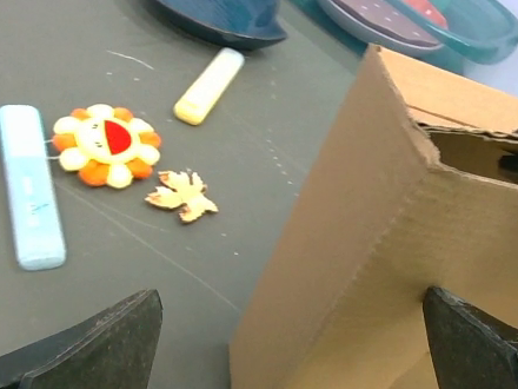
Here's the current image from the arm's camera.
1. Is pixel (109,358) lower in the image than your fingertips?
Yes.
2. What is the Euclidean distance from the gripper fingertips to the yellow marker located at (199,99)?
It's 26.7 cm.
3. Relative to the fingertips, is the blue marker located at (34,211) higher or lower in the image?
The blue marker located at (34,211) is higher in the image.
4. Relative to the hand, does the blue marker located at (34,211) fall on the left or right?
I'm going with left.
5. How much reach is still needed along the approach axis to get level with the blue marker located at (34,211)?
Roughly 9.4 cm ahead of the tips.
